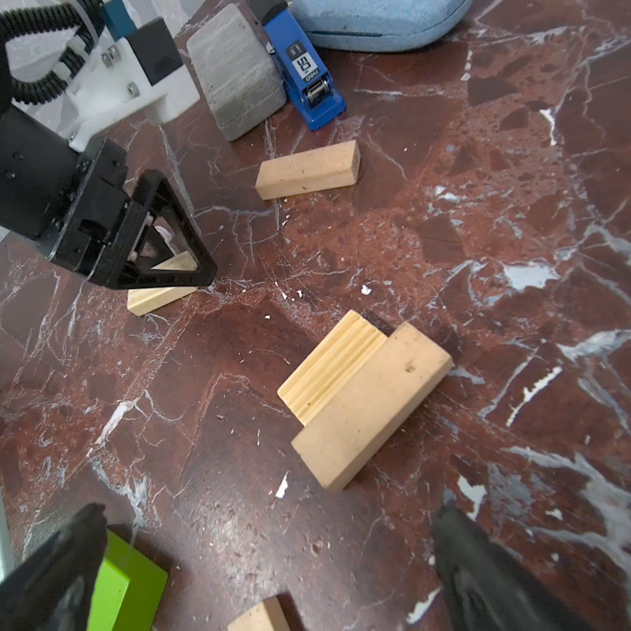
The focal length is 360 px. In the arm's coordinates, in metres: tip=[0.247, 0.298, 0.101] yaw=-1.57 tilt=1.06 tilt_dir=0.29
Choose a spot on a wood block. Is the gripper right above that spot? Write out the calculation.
Wood block: pixel (318, 169)
Where the gripper would land: (351, 528)
Gap right in the picture ≈ 0.009 m (measured in the arm's xy plane; from this camera angle, the point appears left of the landing spot)
Gap up in the picture ≈ 0.205 m
Picture right, in the arm's axes = (cos(yaw), sin(yaw)) = (cos(-1.57), sin(-1.57)) = (0.001, -1.000)
Picture up, in the arm's axes = (-sin(yaw), cos(yaw)) = (1.000, 0.001)
Move = gap right × picture right + gap up × picture up = 0.009 × (0.001, -1.000) + 0.205 × (1.000, 0.001) = (0.205, -0.009) m
Goal = tip + move = (0.247, 0.298) + (0.205, -0.009) = (0.452, 0.289) m
Length of the move = √(0.205² + (-0.009)²) = 0.205 m
Lined up (within 0.02 m)? 0.205 ≥ 0.02, so no
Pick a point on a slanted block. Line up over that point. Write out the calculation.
Slanted block: pixel (364, 379)
Where the gripper would land: (351, 528)
Gap right in the picture ≈ 0.021 m
Gap up in the picture ≈ 0.054 m
Picture right, in the arm's axes = (cos(yaw), sin(yaw)) = (cos(-1.57), sin(-1.57)) = (0.001, -1.000)
Picture up, in the arm's axes = (-sin(yaw), cos(yaw)) = (1.000, 0.001)
Move = gap right × picture right + gap up × picture up = 0.021 × (0.001, -1.000) + 0.054 × (1.000, 0.001) = (0.054, -0.021) m
Goal = tip + move = (0.247, 0.298) + (0.054, -0.021) = (0.301, 0.277) m
Length of the move = √(0.054² + (-0.021)²) = 0.058 m
Lined up already (within 0.02 m)? 0.058 ≥ 0.02, so no
